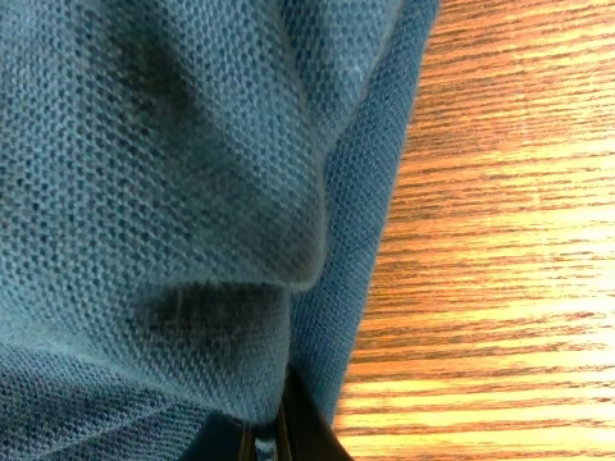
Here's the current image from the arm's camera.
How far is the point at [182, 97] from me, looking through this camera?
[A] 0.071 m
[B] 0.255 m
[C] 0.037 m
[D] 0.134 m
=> [A]
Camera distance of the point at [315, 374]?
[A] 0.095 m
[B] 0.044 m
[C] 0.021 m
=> [A]
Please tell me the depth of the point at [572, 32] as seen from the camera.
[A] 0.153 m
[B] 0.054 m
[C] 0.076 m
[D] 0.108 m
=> [C]
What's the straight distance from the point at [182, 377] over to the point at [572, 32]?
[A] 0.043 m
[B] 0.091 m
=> [B]
